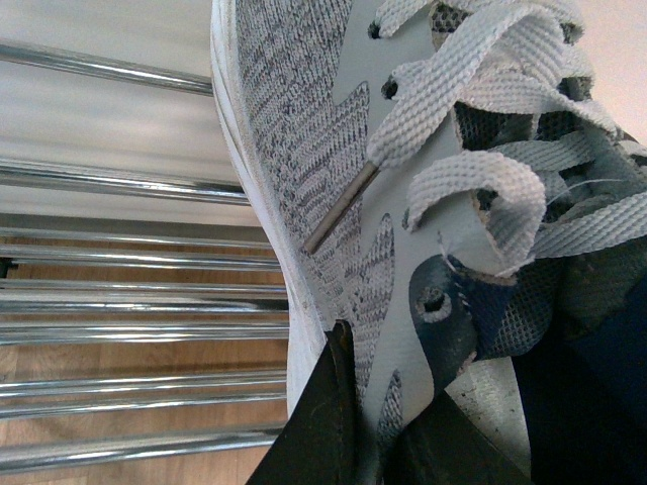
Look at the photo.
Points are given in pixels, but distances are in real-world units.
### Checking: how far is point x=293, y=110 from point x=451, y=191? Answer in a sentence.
The vector from point x=293, y=110 to point x=451, y=191 has a length of 2 inches.

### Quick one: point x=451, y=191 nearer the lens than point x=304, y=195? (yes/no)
yes

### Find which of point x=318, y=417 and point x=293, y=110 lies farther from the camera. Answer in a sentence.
Between point x=318, y=417 and point x=293, y=110, the more distant from the lens is point x=293, y=110.

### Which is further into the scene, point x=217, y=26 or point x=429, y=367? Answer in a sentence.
Of the pair point x=217, y=26 and point x=429, y=367, the one farther out is point x=217, y=26.

